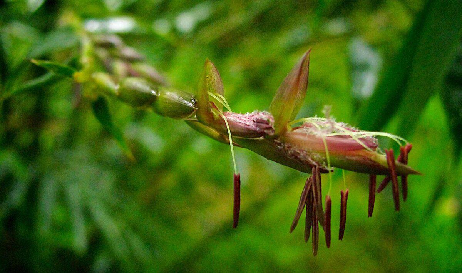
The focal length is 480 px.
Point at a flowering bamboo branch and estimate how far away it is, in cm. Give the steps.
Pixel: (247, 129)
Opposite edges: (36, 60), (405, 190)
Span in pixels = √((405 − 36)² + (190 − 60)²) = 391 px
Physical span ≈ 3.9 cm
Distance = focal length × physical span / span in pixels = 480 × 3.9 / 391 = 4.8 cm
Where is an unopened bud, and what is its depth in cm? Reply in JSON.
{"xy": [174, 103], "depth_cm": 5.0}
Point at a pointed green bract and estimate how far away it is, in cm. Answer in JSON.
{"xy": [290, 94], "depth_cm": 4.5}
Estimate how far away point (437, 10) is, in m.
0.057
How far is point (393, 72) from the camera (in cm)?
6.8
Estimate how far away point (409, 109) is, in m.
0.063
